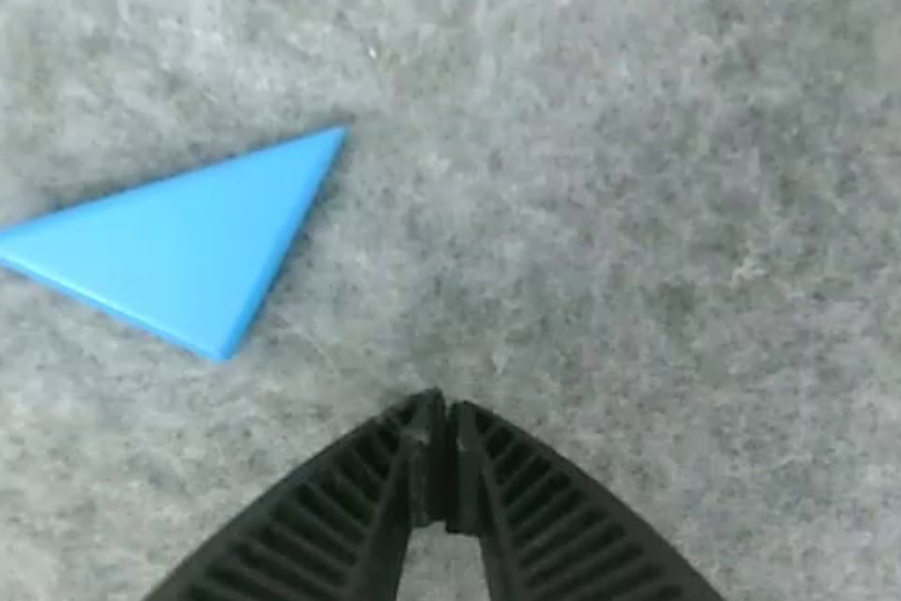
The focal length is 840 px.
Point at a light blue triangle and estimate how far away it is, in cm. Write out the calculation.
Pixel: (179, 250)
Edge pixels: (154, 180), (208, 358)
Span in pixels = √((208 − 154)² + (358 − 180)²) = 186 px
True span ≈ 2.3 cm
Distance = focal length × true span / span in pixels = 840 × 2.3 / 186 = 10.4 cm
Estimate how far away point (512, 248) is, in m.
0.120
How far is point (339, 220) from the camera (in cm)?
11.7
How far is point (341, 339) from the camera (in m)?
0.119
